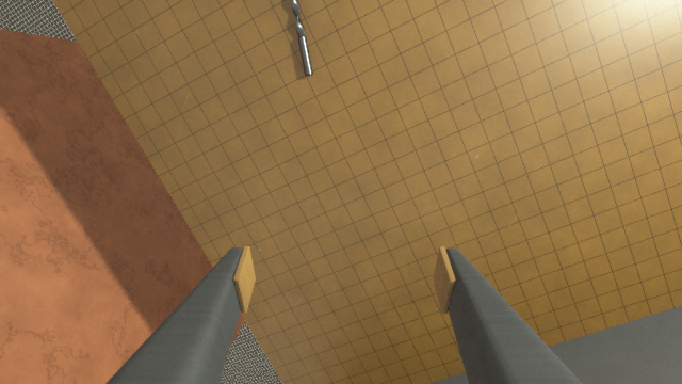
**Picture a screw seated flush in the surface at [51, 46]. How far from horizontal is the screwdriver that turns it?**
0°

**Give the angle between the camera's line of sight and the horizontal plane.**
73°

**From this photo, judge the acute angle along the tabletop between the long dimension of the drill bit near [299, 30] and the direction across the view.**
80°

